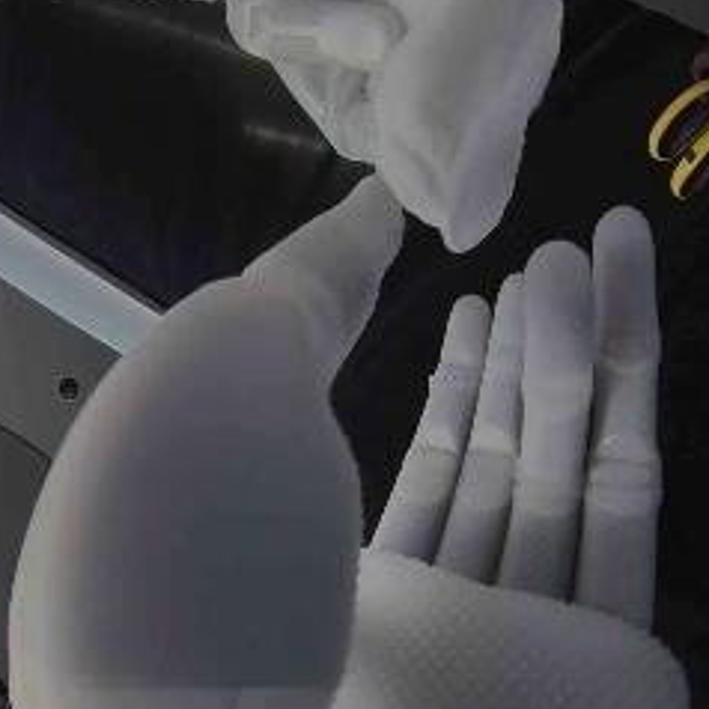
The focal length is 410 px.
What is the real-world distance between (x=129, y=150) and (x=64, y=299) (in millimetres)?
626

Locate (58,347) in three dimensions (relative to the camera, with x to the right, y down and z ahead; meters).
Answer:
(-1.177, -0.030, 1.350)

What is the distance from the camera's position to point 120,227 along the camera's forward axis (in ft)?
4.464

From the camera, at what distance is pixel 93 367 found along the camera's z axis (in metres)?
1.424

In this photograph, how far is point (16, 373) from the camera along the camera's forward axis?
1.208m

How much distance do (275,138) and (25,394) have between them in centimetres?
118.4

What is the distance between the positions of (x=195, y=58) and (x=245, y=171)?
1.068ft

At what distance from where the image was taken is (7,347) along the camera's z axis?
1.212 metres

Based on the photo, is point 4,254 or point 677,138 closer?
point 677,138

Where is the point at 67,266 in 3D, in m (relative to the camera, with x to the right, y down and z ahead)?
(-1.211, -0.305, 1.437)

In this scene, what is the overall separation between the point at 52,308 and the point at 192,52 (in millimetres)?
1020

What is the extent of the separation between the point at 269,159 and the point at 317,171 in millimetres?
150

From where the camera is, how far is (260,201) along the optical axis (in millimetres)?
1271

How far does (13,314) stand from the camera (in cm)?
126.4

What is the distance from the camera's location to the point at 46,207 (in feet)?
4.225

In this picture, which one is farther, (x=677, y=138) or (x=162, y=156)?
(x=162, y=156)

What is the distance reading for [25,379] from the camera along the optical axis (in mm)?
1225

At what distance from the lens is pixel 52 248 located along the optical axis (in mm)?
1406

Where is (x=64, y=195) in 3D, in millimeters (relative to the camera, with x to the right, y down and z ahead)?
(-1099, -494, 1257)

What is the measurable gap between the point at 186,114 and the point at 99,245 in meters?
0.653
